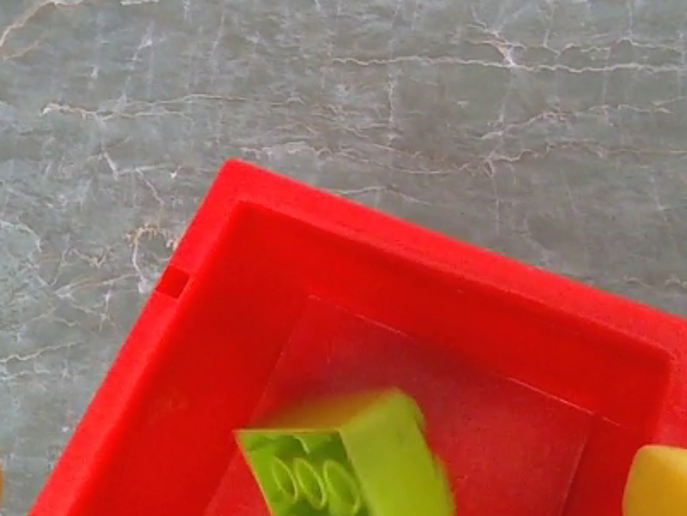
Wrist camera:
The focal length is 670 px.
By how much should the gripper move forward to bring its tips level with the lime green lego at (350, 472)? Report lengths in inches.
about 2.2 inches
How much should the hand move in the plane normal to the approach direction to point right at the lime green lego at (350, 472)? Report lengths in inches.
0.4 inches right; 2.3 inches down
